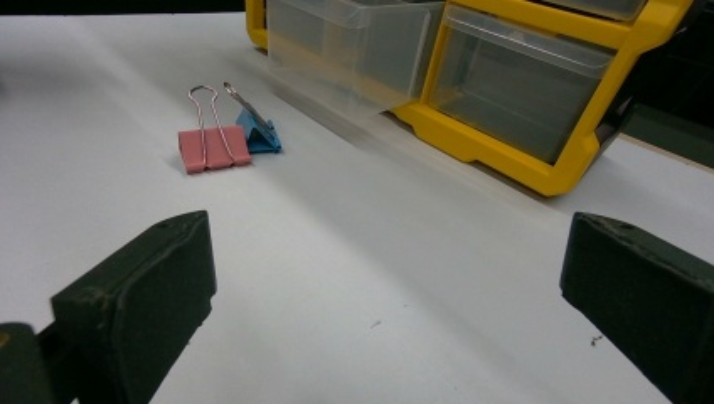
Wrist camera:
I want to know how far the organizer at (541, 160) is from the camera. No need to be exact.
27 cm
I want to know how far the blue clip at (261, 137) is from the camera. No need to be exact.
27 cm
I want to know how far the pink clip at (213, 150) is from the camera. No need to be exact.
24 cm
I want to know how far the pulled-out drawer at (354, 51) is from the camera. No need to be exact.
25 cm
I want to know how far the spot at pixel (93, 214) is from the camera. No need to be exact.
19 cm
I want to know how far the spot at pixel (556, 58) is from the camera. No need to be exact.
23 cm
